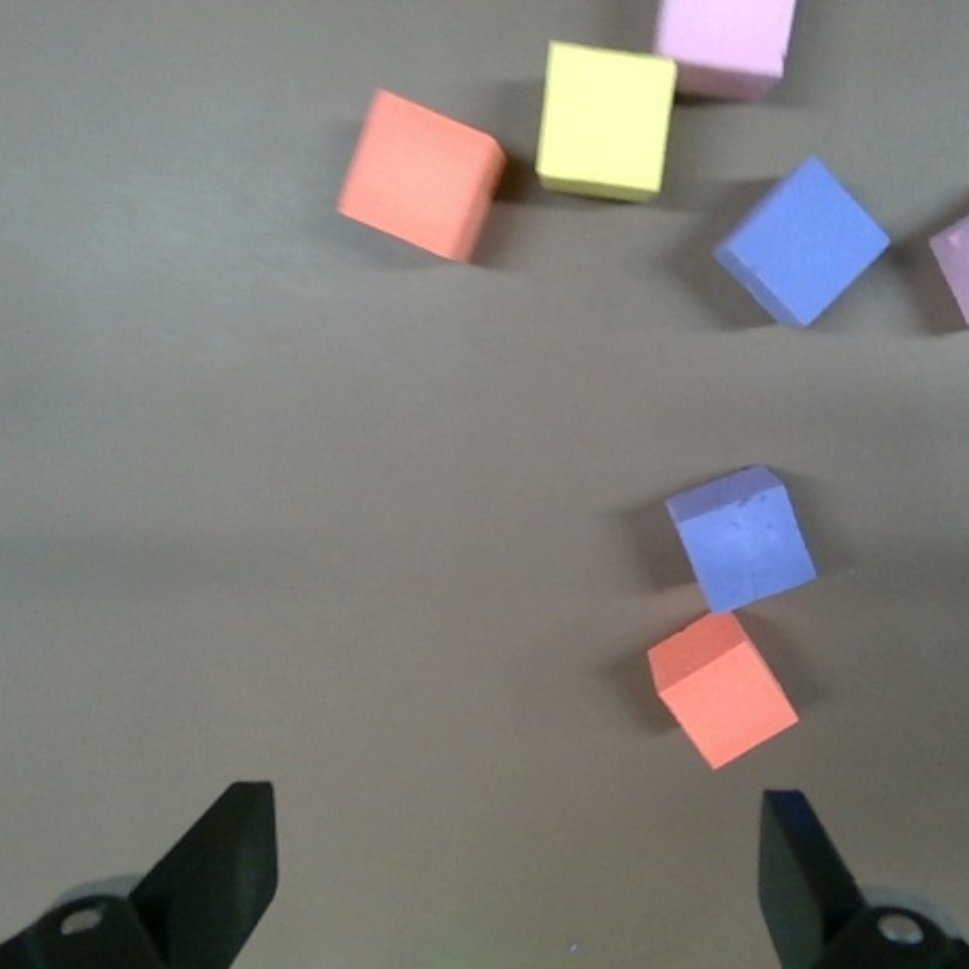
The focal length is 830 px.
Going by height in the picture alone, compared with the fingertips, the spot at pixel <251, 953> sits lower.
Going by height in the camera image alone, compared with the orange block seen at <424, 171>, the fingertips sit lower.
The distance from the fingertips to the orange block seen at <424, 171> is 34.4 centimeters.
